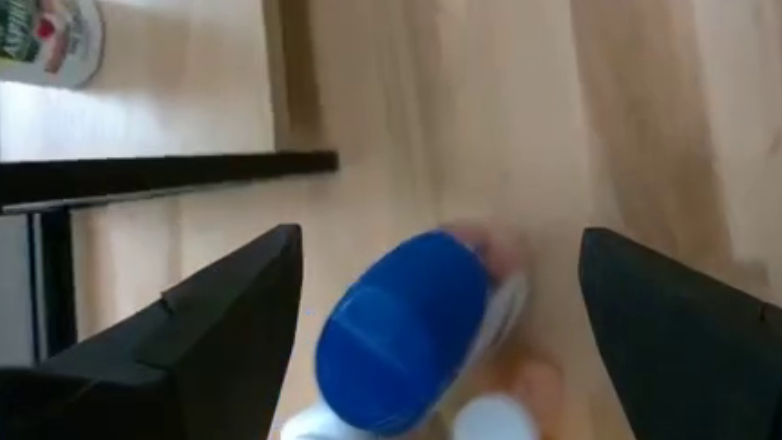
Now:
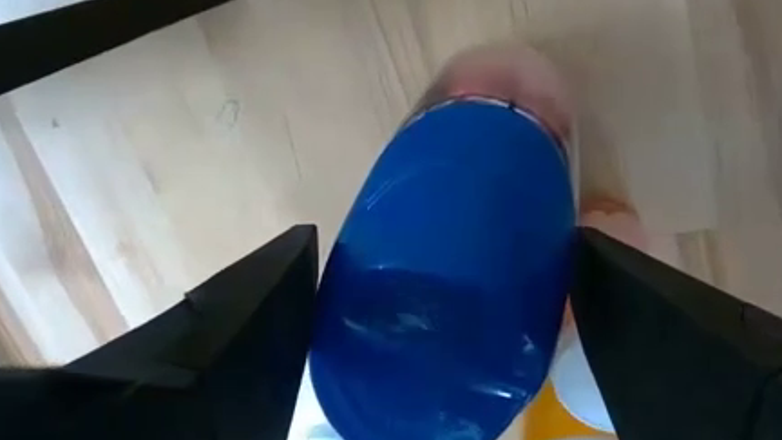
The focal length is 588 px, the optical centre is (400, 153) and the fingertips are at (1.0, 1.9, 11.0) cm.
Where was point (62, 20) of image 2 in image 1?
[227, 158]
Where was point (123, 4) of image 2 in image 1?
[268, 159]
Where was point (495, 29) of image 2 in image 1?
[482, 210]
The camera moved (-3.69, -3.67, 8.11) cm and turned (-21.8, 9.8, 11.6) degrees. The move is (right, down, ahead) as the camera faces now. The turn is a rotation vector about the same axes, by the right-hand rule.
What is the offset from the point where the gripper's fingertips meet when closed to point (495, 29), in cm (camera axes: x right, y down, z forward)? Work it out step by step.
Same point in image 1: (482, 210)
Lens distortion: small
With the camera's turn undone = (482, 210) rotated by (21.8, -9.8, -11.6) degrees = (368, -25)
Disparity in x = 368 - 495 = -127 px
Pixels from centre = 368 - 400 = -32 px
Depth = (focal length × move right - pixels from centre × move ahead) / disparity = (588 × (-3.69) - (-32) × 8.11) / (-127) = (-2169.72 - (-259.52)) / (-127) = -1910.2 / (-127) = 15.0 cm
Right of the camera = (x - centre x) × depth / focal length = (495 - 400) × 15.0 / 588 = 2.4 cm
Down from the camera = (y - centre y) × depth / focal length = (29 - 153) × 15.0 / 588 = -3.2 cm
Offset = (right, down, depth) - fingertips = (2.4, -3.2, 15.0) - (1.0, 1.9, 11.0) = (1.4, -5.1, 4.0) cm
Would closing now pinch that exact spot? no
